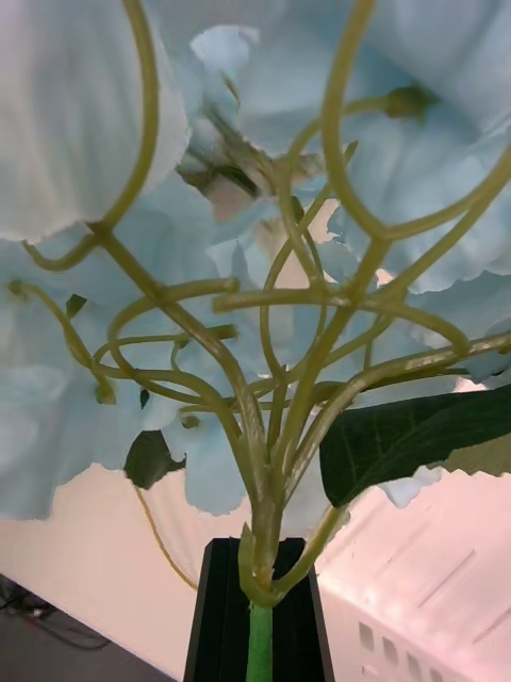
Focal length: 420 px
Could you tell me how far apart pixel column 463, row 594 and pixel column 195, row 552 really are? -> 24.0 cm
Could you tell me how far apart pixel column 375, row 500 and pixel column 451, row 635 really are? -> 15.2 cm
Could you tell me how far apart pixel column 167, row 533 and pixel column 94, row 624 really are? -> 14.7 cm
